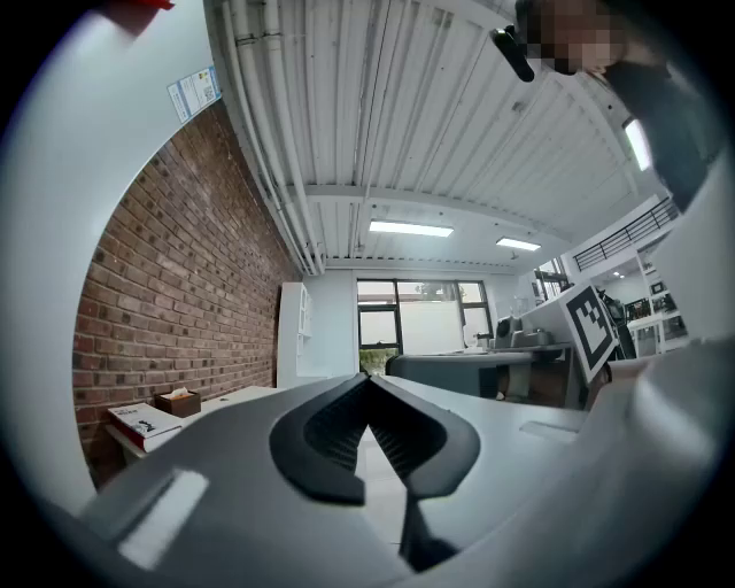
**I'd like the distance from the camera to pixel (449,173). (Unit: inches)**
Close to 68.8 inches.

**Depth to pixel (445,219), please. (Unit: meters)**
Depth: 2.587 meters.

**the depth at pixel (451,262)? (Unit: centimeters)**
Roughly 412.0 centimeters.

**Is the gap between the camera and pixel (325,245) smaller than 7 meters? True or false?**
True.

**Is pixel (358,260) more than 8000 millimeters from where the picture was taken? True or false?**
False.

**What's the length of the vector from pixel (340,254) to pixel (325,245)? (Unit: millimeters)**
Approximately 478 millimeters.

